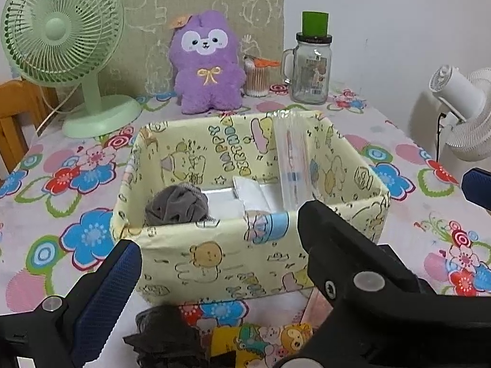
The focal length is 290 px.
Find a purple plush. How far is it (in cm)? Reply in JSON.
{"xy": [210, 76], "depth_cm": 52.2}
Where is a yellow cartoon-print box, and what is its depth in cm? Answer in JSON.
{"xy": [253, 255], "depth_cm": 18.8}
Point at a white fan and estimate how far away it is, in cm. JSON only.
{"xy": [483, 100], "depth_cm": 59.8}
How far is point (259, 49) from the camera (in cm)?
64.4
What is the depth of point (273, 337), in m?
0.177
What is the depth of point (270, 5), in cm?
59.2
